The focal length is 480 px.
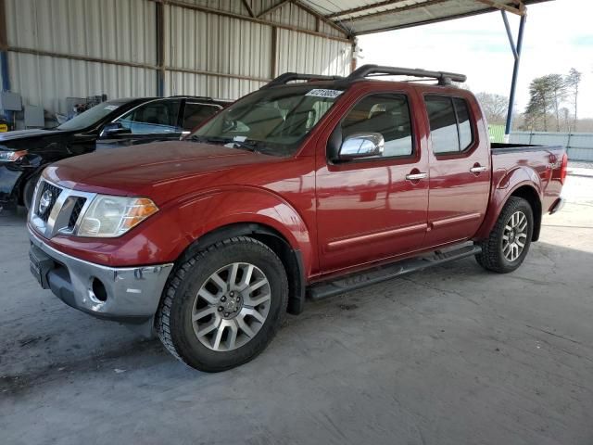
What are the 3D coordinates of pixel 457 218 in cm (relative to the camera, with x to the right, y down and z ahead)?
(137, -4, 409)

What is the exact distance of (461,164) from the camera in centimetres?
398

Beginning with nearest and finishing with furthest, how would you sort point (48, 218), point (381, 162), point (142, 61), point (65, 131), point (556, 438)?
point (556, 438)
point (48, 218)
point (381, 162)
point (65, 131)
point (142, 61)

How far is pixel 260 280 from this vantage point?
2.88m

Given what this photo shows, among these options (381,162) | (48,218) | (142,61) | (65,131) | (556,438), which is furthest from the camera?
(142,61)

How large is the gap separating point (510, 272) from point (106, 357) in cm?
395

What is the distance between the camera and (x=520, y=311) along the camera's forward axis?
3939 millimetres

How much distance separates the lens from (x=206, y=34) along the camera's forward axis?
1541 cm

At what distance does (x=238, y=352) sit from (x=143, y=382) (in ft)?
1.82

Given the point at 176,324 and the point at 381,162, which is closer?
the point at 176,324

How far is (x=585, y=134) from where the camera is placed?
2467cm

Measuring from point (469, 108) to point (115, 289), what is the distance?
3.33 m

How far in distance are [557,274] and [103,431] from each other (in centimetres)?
456

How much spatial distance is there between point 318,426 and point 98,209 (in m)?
1.57

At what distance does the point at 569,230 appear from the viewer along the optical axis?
7.24 meters

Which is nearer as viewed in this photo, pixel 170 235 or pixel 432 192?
pixel 170 235

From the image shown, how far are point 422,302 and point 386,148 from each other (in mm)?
1401

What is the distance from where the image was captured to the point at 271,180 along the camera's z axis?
2.86m

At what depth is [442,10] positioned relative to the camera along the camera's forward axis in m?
14.9

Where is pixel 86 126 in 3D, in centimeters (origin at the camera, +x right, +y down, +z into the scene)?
(-305, -140, 699)

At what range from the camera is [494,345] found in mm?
3312

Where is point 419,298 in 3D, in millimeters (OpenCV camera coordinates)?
(1058, 659, 4141)

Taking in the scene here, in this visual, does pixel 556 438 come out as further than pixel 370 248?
No
